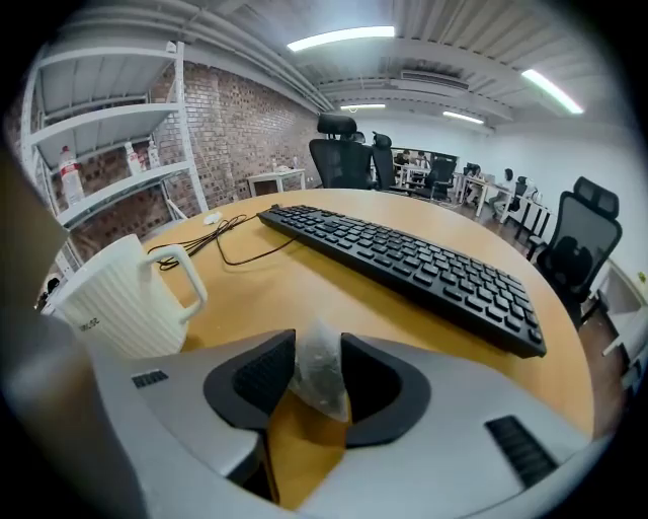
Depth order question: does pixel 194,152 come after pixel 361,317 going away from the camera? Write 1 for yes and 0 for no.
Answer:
1
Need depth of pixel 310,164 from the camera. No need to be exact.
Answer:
roughly 3.6 metres
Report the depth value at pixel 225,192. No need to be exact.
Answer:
roughly 1.6 metres
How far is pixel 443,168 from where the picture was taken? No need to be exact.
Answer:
roughly 1.9 metres
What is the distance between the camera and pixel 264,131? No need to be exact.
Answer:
roughly 1.9 metres
